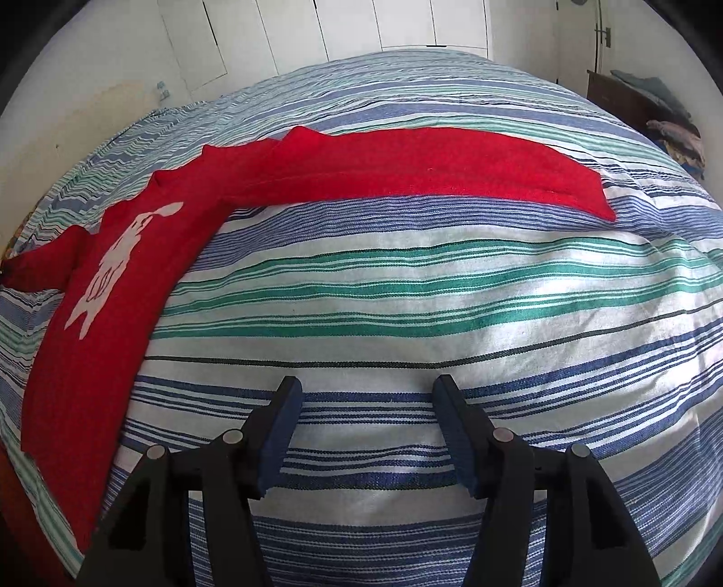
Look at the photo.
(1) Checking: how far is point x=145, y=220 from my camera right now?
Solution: 0.270 m.
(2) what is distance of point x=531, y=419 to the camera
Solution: 0.088 m.
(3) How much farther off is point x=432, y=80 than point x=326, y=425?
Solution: 0.272 m.
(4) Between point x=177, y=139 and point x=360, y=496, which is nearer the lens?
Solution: Point x=360, y=496.
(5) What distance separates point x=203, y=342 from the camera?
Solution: 0.133 m.
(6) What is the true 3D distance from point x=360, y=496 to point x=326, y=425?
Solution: 0.031 m.
